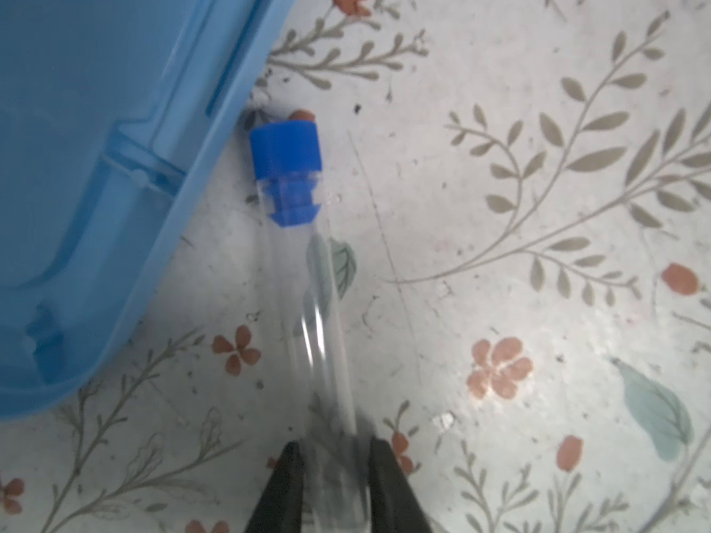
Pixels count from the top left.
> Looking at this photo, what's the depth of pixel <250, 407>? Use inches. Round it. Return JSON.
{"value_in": 4}
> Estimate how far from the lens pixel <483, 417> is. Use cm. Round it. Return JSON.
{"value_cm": 10}
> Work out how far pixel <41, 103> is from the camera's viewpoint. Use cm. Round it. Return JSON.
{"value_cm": 8}
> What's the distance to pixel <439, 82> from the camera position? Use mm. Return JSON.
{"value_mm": 86}
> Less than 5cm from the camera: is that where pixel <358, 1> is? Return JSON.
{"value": false}
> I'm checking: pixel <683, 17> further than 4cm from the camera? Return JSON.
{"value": true}
